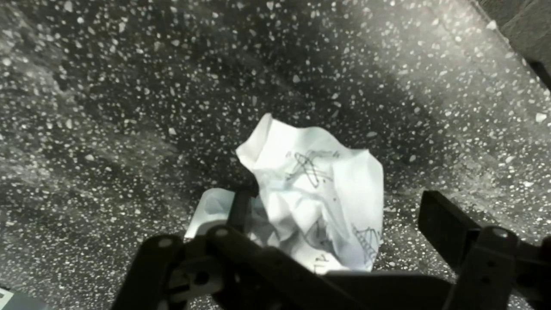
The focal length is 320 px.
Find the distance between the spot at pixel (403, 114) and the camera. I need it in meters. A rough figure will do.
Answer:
The estimated depth of the spot at pixel (403, 114) from the camera is 0.15 meters.
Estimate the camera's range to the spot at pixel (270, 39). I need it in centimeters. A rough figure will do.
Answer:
The distance between the lens and the spot at pixel (270, 39) is 13 centimeters.
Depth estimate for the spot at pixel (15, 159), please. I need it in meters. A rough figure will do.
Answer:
The range from the camera to the spot at pixel (15, 159) is 0.17 meters.
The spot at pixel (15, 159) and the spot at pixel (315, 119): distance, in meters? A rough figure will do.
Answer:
distance from the spot at pixel (15, 159) to the spot at pixel (315, 119) is roughly 0.17 meters
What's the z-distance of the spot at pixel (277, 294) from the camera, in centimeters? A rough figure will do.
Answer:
The depth of the spot at pixel (277, 294) is 8 centimeters.
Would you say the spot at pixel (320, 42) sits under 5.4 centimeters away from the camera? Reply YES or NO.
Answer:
NO.
